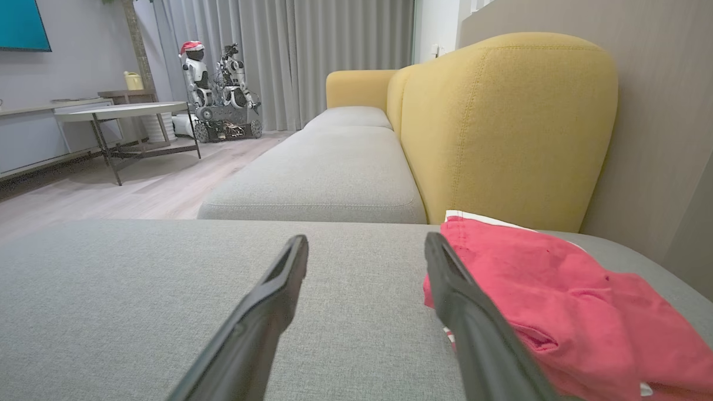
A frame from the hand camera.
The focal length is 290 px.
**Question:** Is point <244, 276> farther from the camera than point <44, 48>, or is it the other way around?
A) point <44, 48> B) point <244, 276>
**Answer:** A

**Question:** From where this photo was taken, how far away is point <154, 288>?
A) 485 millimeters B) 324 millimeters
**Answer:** B

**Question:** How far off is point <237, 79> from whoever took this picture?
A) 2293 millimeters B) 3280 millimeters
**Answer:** B

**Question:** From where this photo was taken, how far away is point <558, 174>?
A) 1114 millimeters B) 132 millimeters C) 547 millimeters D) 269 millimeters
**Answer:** C

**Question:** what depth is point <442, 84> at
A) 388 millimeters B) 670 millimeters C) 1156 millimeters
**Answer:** B

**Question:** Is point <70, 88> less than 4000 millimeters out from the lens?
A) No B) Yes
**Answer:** B

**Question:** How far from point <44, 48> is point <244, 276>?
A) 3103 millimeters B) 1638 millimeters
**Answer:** A

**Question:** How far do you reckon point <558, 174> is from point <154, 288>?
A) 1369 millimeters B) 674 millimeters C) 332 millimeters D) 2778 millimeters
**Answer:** B

